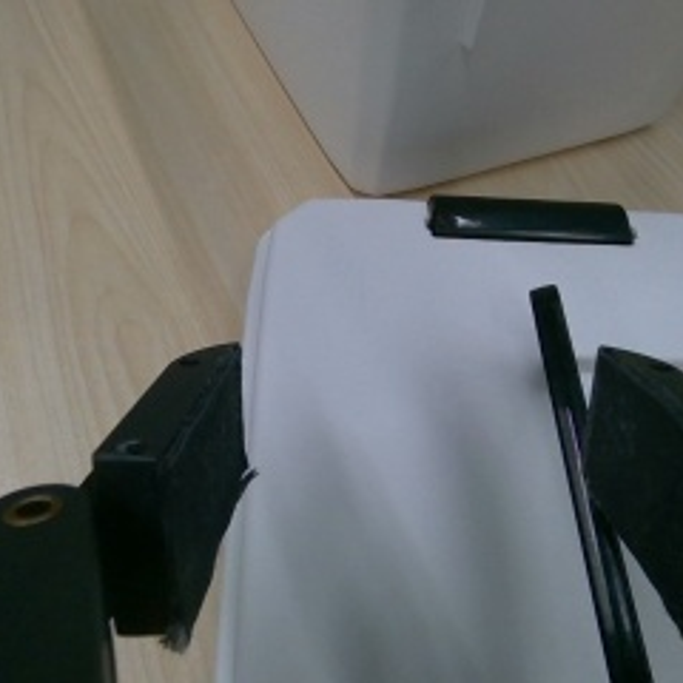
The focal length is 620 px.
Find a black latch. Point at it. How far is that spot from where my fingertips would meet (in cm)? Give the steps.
Where the fingertips would meet: at (403, 377), depth ≈ 11.2 cm
Black latch: at (527, 220), depth ≈ 20.0 cm
Forward = object depth - fingertip depth = 20.0 - 11.2 = 8.8 cm
Right of the fingertips ≈ 4.7 cm
Down from the fingertips ≈ -4.6 cm
Straight-line distance = √(forward² + right² + down²) = √(8.8² + 4.7² + (-4.6)²) = 11.0 cm
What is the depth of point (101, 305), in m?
0.208
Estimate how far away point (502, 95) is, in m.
0.221
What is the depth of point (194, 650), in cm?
15.6
